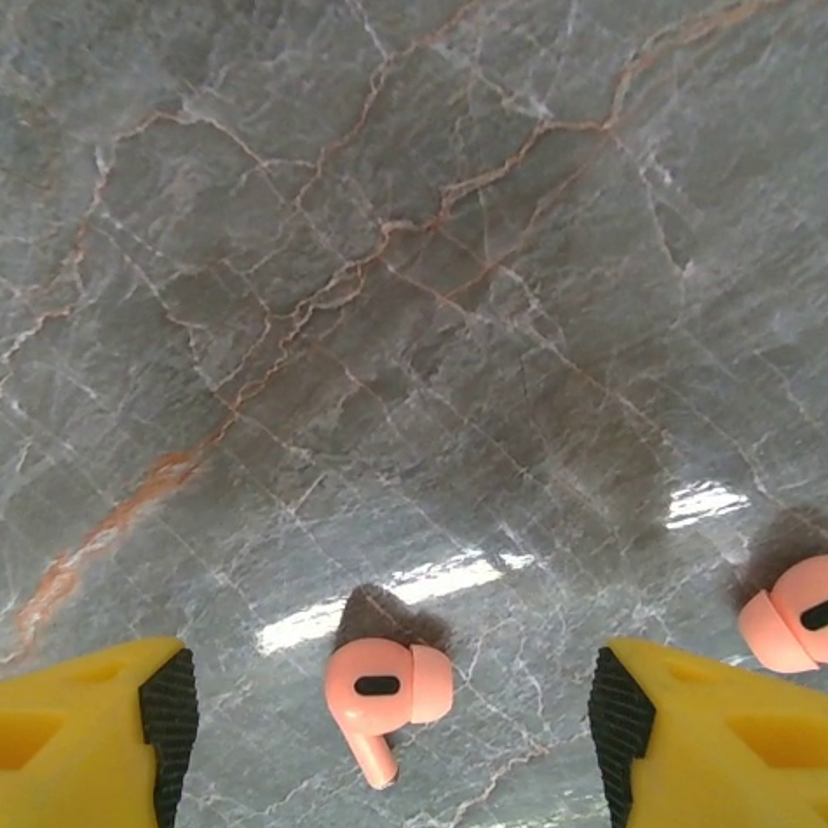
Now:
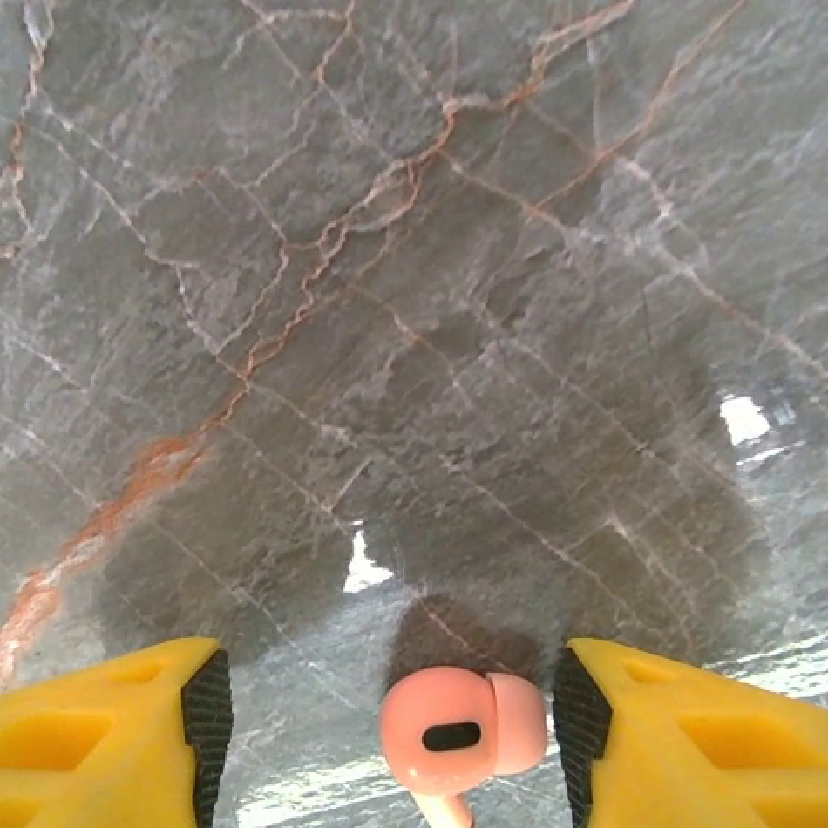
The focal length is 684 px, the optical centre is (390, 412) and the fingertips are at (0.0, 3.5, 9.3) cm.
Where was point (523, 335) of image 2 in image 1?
[437, 386]
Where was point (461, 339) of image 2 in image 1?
[392, 387]
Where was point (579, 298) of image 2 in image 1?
[476, 362]
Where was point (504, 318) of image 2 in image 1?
[423, 373]
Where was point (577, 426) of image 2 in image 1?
[476, 454]
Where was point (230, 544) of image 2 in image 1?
[216, 537]
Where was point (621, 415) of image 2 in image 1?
[507, 447]
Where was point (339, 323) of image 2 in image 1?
[305, 372]
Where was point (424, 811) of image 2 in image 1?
[359, 758]
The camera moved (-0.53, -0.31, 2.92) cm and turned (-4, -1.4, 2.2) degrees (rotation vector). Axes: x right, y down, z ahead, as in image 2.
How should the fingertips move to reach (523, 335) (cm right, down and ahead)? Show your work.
In image 1: (437, 386)
Lens distortion: small
With the camera's turn undone = (437, 386) rotated by (4, 1.4, -2.2) degrees = (452, 336)
Shift in x = 452 - 523 = -71 px
Pixels from centre = 452 - 390 = 62 px
Depth = (focal length * move right - pixels from centre * move ahead) / shift = (684 * (-0.53) - 62 * 2.92) / (-71) = (-362.52 - 181.04) / (-71) = -543.56 / (-71) = 7.7 cm
Right of the camera = (x - centre x) * depth / focal length = (523 - 390) * 7.7 / 684 = 1.5 cm
Down from the camera = (y - centre y) * depth / focal length = (335 - 412) * 7.7 / 684 = -0.9 cm
From the fingertips = (right, down, depth) - fingertips = (1.5, -0.9, 7.7) - (0.0, 3.5, 9.3) = (1.5, -4.4, -1.6) cm
Would the fingertips close on that exact spot? no
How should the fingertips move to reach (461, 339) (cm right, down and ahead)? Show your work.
In image 1: (392, 387)
Lens distortion: small
With the camera's turn undone = (392, 387) rotated by (4, 1.4, -2.2) degrees = (407, 339)
Shift in x = 407 - 461 = -54 px
Pixels from centre = 407 - 390 = 17 px
Depth = (focal length * move right - pixels from centre * move ahead) / shift = (684 * (-0.53) - 17 * 2.92) / (-54) = (-362.52 - 49.64) / (-54) = -412.16 / (-54) = 7.6 cm
Right of the camera = (x - centre x) * depth / focal length = (461 - 390) * 7.6 / 684 = 0.8 cm
Down from the camera = (y - centre y) * depth / focal length = (339 - 412) * 7.6 / 684 = -0.8 cm
From the fingertips = (right, down, depth) - fingertips = (0.8, -0.8, 7.6) - (0.0, 3.5, 9.3) = (0.8, -4.3, -1.7) cm
Would the fingertips close on that exact spot? no
